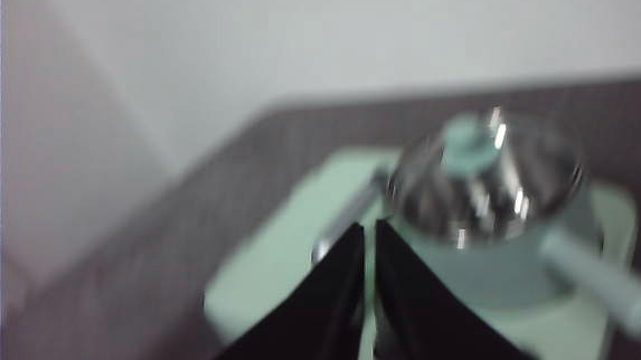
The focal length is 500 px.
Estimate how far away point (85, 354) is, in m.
0.633
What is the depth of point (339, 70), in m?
1.004
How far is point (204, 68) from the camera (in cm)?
116.6
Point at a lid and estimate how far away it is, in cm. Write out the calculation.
Position in the image: (498, 170)
Endpoints: (450, 120), (519, 234)
Apparent span = √((519 − 450)² + (234 − 120)²) = 133 px
Real span ≈ 10.0 cm
Distance = focal length × real span ÷ apparent span = 500 × 10.0 ÷ 133 = 37.6 cm
